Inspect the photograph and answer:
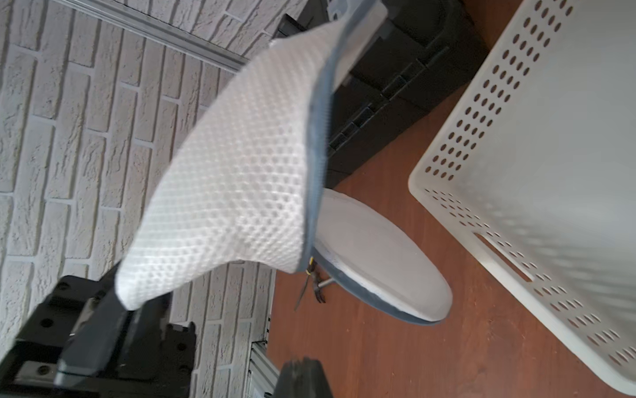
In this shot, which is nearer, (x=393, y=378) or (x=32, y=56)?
(x=393, y=378)

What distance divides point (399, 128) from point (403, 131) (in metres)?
0.018

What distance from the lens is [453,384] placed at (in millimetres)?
377

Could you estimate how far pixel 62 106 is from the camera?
0.631 metres

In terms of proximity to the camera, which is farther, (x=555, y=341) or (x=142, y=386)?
(x=555, y=341)

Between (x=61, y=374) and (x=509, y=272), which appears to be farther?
(x=509, y=272)

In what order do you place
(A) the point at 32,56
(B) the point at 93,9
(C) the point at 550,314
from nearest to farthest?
(C) the point at 550,314, (A) the point at 32,56, (B) the point at 93,9

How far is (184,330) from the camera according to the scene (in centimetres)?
22.8

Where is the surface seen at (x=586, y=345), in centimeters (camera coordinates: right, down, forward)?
(19.7, 10.1, 22.6)

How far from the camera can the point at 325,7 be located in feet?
1.430

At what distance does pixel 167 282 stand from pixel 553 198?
370mm

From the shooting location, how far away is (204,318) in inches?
30.29

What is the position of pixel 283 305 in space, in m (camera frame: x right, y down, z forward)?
(-0.091, 0.252, 0.747)

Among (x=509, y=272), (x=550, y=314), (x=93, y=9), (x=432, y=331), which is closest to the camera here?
(x=550, y=314)

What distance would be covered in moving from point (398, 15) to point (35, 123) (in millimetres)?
737

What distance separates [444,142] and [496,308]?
191 millimetres

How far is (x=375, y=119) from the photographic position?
450 millimetres

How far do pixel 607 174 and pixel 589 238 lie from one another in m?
0.057

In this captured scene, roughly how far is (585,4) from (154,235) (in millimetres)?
445

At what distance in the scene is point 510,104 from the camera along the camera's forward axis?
366mm

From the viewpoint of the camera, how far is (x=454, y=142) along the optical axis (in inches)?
14.55

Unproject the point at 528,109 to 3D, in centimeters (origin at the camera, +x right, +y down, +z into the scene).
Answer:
(23.9, -9.5, 35.6)

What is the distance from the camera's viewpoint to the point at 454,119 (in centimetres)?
35.0
